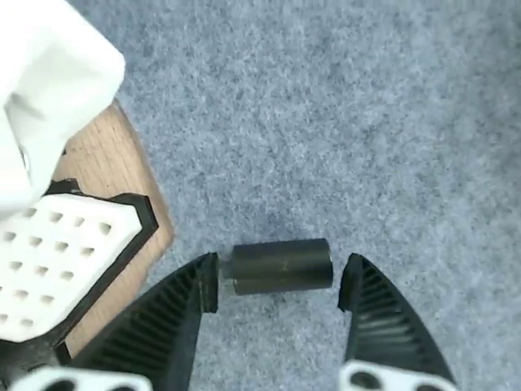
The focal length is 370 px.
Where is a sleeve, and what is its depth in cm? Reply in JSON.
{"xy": [281, 264], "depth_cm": 12.5}
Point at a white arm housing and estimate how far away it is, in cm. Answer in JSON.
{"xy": [49, 90], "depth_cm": 9.7}
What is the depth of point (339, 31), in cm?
13.5
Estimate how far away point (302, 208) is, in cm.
13.8
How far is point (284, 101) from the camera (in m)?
0.136
